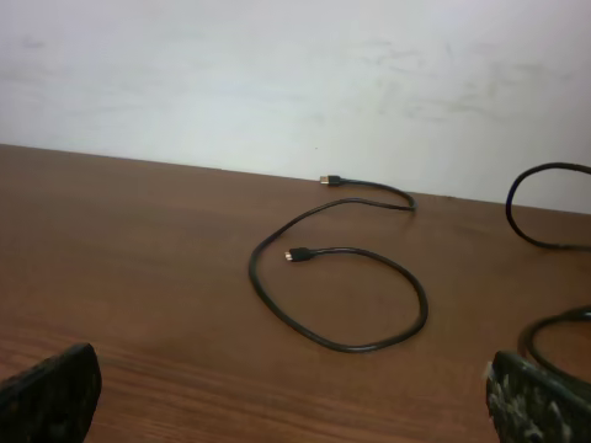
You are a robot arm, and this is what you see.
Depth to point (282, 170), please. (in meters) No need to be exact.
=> 0.64
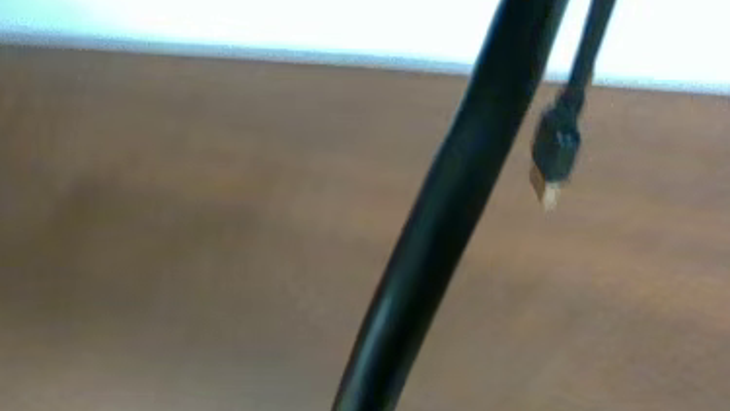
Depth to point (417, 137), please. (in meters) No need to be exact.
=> 0.50
